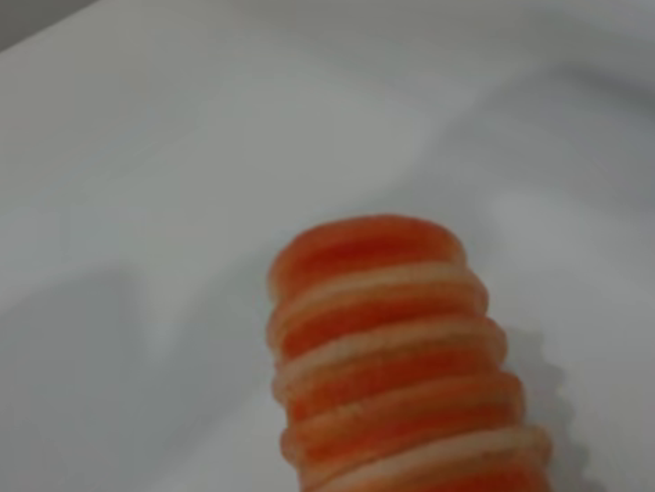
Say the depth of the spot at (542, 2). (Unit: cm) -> 42.5cm.
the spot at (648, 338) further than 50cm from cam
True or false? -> False.
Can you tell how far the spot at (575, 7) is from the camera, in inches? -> 16.3in.
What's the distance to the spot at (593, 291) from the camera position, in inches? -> 11.2in.
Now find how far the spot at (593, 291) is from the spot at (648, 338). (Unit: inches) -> 1.0in.
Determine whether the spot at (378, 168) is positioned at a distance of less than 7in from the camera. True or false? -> False.
